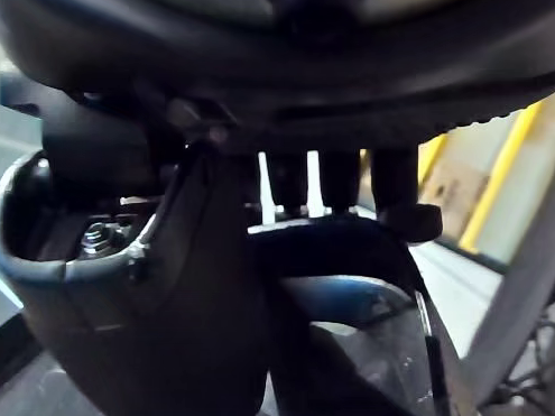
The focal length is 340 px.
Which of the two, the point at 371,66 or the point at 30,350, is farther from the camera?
the point at 30,350

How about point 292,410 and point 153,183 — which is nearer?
point 153,183

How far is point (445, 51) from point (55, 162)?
68 mm

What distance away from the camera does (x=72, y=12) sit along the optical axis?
46 millimetres

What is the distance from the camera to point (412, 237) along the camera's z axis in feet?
0.38

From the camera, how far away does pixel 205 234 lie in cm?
6.4

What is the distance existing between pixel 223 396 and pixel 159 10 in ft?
0.25

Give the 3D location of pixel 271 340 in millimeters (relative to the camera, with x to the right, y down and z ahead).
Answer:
(-1, 35, 90)

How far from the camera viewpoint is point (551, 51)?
0.173 ft

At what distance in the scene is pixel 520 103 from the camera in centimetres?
6.1

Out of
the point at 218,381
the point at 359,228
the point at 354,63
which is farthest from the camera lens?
the point at 359,228

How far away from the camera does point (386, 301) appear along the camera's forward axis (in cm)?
9.7

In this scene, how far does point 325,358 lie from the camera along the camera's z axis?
9.2cm

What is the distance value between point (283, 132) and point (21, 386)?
0.15 m

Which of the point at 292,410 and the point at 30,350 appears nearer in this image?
the point at 292,410

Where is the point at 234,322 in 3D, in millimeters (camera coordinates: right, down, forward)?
(-9, 25, 72)

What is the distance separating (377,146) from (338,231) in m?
0.05

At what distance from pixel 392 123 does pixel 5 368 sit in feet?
0.55

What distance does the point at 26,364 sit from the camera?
13.3 centimetres

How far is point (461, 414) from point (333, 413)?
0.03 meters

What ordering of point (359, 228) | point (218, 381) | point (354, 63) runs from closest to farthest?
point (354, 63) → point (218, 381) → point (359, 228)

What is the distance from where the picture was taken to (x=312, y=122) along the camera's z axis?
62 mm

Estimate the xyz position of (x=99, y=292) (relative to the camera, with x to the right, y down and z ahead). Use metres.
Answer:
(-0.028, 0.013, 0.052)
